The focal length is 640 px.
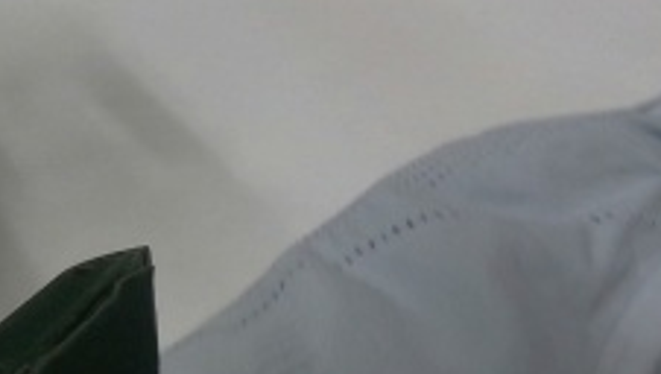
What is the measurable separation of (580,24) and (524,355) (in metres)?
0.222

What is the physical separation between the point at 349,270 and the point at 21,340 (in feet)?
0.358

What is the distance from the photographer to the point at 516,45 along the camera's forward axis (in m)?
0.313

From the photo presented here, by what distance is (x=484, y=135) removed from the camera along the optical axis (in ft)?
0.698

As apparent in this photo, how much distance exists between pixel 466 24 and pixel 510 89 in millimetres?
57

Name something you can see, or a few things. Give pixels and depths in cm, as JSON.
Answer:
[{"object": "garment", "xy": [466, 369], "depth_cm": 14.5}]

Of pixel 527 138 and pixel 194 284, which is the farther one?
pixel 194 284

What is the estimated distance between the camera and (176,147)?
0.291m

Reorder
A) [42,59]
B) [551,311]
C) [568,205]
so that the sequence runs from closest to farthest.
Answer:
[551,311] → [568,205] → [42,59]

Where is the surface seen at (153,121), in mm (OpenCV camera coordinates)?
(-83, -30, 306)

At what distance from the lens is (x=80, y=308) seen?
7.3 cm

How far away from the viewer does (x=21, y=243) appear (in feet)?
0.855

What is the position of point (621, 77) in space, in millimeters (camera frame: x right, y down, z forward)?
(131, -49, 287)

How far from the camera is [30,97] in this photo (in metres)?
0.331

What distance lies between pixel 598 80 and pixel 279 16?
170 mm

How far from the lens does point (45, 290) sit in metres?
0.079

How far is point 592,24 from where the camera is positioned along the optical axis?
0.318 metres

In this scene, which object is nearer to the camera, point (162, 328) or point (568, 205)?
point (568, 205)
